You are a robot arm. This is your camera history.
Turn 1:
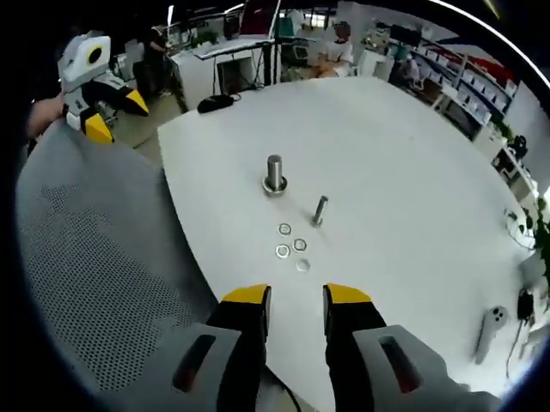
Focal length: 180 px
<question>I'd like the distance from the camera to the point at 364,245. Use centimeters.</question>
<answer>24.7</answer>
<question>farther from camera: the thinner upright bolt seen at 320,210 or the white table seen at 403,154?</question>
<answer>white table</answer>
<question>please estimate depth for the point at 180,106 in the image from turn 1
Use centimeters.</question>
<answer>202.7</answer>
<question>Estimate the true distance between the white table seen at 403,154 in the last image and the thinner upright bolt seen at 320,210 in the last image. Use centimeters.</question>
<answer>32.8</answer>
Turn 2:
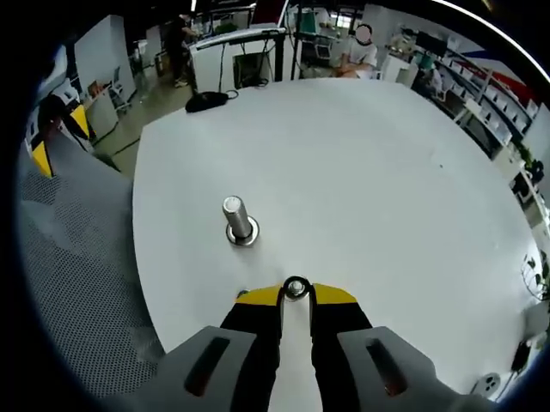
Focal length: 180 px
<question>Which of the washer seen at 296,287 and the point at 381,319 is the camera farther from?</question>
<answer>point at 381,319</answer>
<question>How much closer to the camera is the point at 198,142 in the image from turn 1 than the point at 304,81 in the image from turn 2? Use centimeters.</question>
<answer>14.8</answer>
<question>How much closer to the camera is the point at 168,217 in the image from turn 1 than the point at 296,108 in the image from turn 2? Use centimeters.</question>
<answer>12.0</answer>
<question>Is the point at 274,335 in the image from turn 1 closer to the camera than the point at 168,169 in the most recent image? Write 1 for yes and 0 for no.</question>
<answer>1</answer>
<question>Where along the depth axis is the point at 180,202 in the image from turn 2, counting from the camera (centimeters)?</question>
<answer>22.8</answer>
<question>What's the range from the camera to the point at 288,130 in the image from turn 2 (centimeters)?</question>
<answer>32.6</answer>
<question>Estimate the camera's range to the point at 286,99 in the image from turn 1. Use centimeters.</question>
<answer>49.0</answer>
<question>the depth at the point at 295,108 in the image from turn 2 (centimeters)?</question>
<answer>37.9</answer>
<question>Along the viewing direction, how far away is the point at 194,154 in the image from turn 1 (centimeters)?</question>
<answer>33.0</answer>
